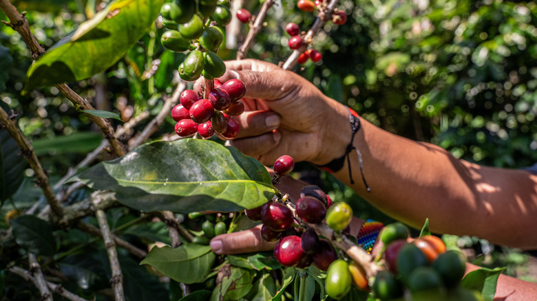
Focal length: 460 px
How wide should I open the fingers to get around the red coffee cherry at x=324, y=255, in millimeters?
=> 13 mm.
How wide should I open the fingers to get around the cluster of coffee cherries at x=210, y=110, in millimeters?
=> 53 mm.
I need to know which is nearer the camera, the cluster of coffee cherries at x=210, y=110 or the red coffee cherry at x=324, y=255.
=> The red coffee cherry.
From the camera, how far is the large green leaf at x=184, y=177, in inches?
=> 10.6 in.
